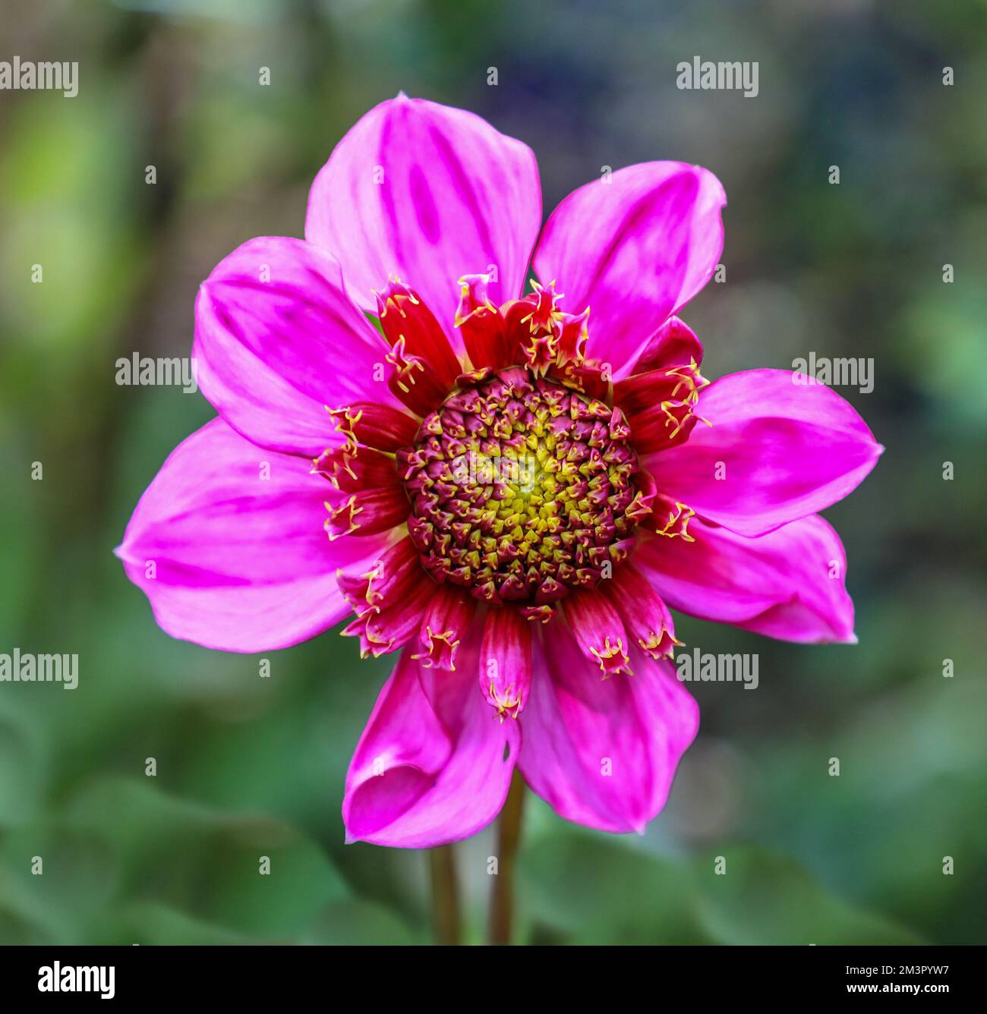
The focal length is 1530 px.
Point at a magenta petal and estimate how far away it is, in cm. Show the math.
Pixel: (238, 546)
Endpoints: (151, 483), (340, 618)
Size in the image = √((340 − 151)² + (618 − 483)²) = 232 px
Real size ≈ 2.4 cm
Depth = focal length × real size ÷ size in the image = 1530 × 2.4 ÷ 232 = 15.8 cm
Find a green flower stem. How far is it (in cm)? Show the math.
Pixel: (506, 863)
Endpoints: (498, 942), (516, 769)
Size in the image = √((516 − 498)² + (942 − 769)²) = 174 px
Real size ≈ 2.1 cm
Depth = focal length × real size ÷ size in the image = 1530 × 2.1 ÷ 174 = 18.5 cm
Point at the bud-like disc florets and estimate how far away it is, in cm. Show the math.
Pixel: (521, 488)
Endpoints: (426, 417), (619, 561)
Size in the image = √((619 − 426)² + (561 − 417)²) = 241 px
Real size ≈ 2.5 cm
Depth = focal length × real size ÷ size in the image = 1530 × 2.5 ÷ 241 = 15.9 cm
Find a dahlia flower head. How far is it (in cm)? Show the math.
Pixel: (494, 471)
Endpoints: (317, 180), (670, 782)
Size in the image = √((670 − 317)² + (782 − 180)²) = 698 px
Real size ≈ 7.2 cm
Depth = focal length × real size ÷ size in the image = 1530 × 7.2 ÷ 698 = 15.8 cm
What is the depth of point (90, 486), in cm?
25.0
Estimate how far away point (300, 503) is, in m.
0.16
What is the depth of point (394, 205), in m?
0.16
